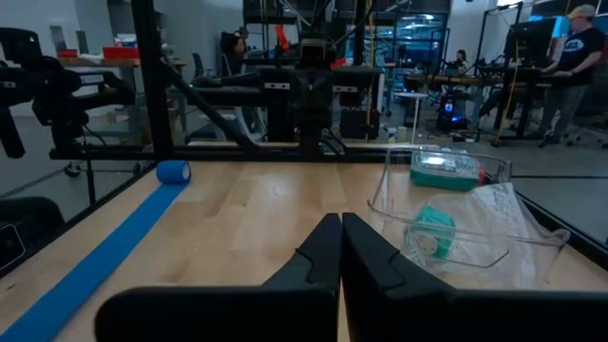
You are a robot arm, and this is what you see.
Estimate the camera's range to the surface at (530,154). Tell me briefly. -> Maybe 3.61 meters.
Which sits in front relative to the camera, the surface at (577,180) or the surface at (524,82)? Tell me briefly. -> I'd say the surface at (577,180).
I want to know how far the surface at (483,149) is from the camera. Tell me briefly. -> Looks like 3.79 meters.
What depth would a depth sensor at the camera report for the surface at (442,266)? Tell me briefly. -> Depth: 0.37 meters.
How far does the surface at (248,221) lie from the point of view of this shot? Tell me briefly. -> I'd estimate 0.48 meters.
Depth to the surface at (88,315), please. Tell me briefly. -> The depth is 0.30 meters.
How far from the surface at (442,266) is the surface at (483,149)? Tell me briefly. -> Roughly 4.00 meters.
